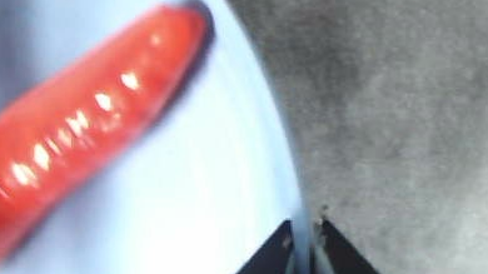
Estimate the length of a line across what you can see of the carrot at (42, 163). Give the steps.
Real span ≈ 3.1 cm
Edges: (1, 111), (67, 193)
Apparent span = √((67 - 1)² + (193 - 111)²) = 105 px
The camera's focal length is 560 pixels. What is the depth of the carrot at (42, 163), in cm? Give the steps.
Depth = focal length · real span / apparent span = 560 · 3.1 / 105 = 16.5 cm
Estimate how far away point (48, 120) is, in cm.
16.1
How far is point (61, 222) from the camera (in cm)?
18.0
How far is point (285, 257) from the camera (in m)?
0.11
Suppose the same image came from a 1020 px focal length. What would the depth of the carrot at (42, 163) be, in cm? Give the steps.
Depth = focal length · real span / apparent span = 1020 · 3.1 / 105 = 30.1 cm
